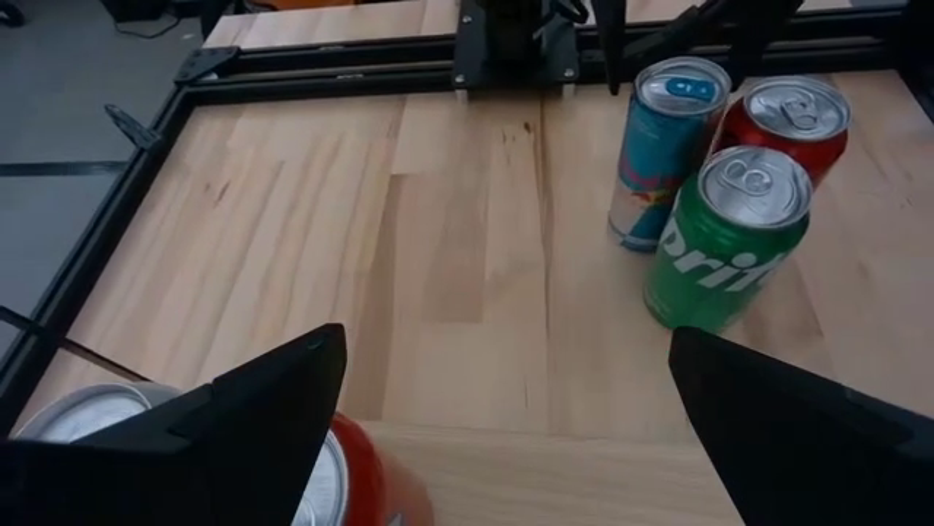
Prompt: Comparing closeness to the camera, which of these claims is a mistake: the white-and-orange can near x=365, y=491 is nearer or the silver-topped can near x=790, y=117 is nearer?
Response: the silver-topped can is nearer

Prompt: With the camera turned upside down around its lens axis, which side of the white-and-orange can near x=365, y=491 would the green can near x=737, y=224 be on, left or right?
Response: left

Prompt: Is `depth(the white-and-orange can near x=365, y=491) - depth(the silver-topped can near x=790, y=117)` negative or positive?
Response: negative

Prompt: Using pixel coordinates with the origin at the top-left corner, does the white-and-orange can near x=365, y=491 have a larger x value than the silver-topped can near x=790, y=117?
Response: no

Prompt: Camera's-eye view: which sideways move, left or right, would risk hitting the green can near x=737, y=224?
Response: right

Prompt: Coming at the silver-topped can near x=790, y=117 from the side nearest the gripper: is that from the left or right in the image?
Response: left

